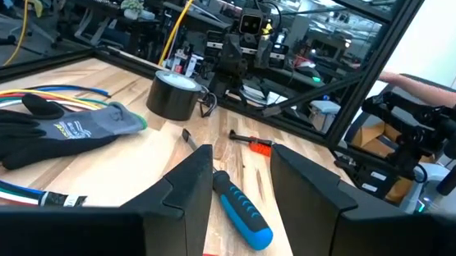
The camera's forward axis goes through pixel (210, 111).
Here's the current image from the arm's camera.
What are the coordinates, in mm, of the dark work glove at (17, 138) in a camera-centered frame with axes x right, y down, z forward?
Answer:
(-232, 33, 316)
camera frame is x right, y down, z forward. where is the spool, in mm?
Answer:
(-74, -45, 544)
